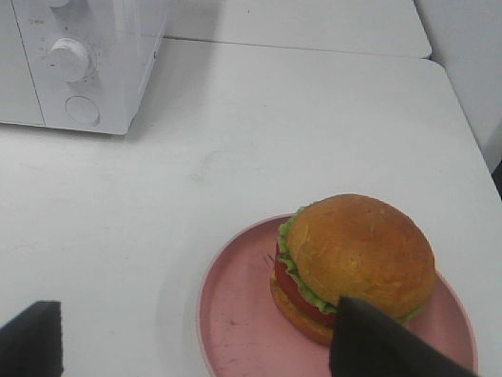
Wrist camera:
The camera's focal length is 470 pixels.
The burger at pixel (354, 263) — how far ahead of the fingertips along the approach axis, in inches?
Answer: Looks like 7.3 in.
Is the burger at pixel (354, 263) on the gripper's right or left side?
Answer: For the burger at pixel (354, 263), it's right.
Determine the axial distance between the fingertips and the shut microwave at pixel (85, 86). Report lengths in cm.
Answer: Approx. 39.8 cm.
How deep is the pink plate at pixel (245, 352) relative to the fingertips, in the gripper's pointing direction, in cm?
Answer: That'd be 20.9 cm.
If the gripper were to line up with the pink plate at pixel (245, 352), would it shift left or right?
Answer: Looks like right.
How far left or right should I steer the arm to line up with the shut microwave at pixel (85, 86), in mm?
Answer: Estimate: 106 mm to the left.
